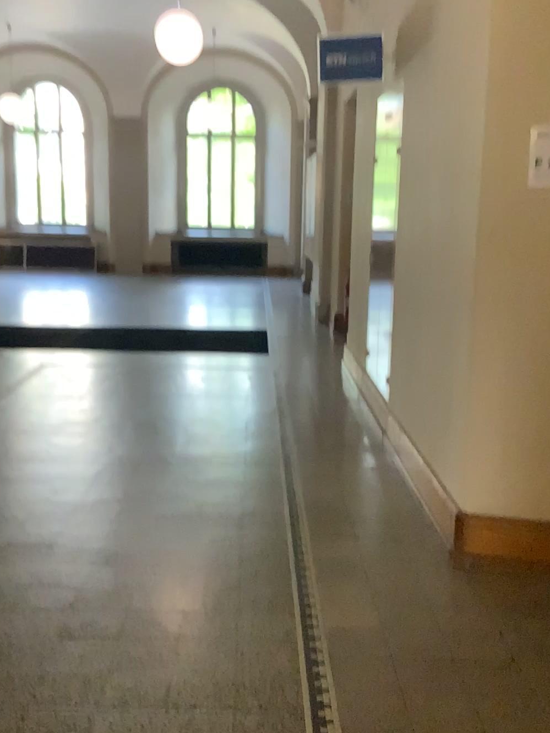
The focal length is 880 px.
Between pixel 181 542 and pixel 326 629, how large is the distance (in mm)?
949

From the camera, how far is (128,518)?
4.04 metres

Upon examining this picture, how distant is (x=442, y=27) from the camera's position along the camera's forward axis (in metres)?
3.99

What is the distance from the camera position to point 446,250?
154 inches

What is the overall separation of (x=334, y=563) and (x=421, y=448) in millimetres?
1254

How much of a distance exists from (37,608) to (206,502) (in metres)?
1.27

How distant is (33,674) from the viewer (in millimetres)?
2698

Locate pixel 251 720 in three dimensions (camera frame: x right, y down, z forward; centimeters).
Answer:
(-6, 99, 248)

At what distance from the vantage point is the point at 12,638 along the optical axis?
9.59ft

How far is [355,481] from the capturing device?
4.63 m

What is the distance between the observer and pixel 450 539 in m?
3.70

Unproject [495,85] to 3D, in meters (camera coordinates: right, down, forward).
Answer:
(0.84, -1.07, 3.36)

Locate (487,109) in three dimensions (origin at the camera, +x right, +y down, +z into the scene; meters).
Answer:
(0.82, -0.99, 3.40)

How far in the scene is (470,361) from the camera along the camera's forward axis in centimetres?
362

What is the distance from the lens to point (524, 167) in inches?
132

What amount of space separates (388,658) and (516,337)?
1360 millimetres
